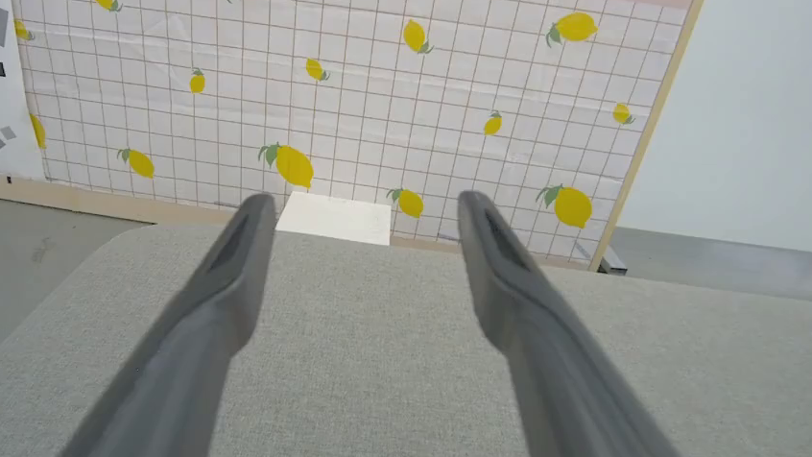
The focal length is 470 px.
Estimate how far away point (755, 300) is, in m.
0.479
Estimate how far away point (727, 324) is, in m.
0.430
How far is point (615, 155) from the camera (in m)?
0.930
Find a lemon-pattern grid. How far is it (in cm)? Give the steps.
Pixel: (483, 108)
Endpoints: (21, 44), (639, 136)
Size in the image = sqrt((639 - 21)^2 + (136 - 44)^2) = 625 px
Actual size: about 126.0 cm
Distance from the camera = focal length * actual size / size in the image = 470 * 126.0 / 625 = 94.8 cm
